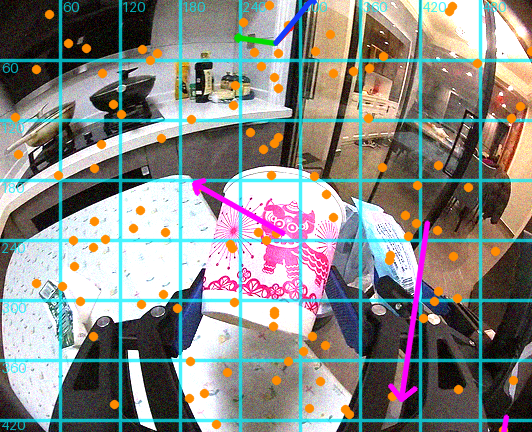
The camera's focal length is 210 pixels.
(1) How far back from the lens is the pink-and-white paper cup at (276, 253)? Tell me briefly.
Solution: 0.087 m.
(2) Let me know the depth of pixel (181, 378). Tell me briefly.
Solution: 0.177 m, roughly.
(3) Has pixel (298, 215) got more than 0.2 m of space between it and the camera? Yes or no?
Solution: no
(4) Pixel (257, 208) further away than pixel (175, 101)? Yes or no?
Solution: no
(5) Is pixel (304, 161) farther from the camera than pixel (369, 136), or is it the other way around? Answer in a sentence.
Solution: That would be pixel (304, 161).
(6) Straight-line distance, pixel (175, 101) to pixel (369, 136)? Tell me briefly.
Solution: Approximately 0.970 m.
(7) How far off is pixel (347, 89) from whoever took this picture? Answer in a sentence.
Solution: Pixel (347, 89) sits about 0.629 m away.
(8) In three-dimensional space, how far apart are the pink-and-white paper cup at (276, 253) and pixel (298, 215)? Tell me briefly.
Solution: Roughly 0.022 m.
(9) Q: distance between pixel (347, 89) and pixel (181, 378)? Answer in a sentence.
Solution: My estimate is 0.914 m.
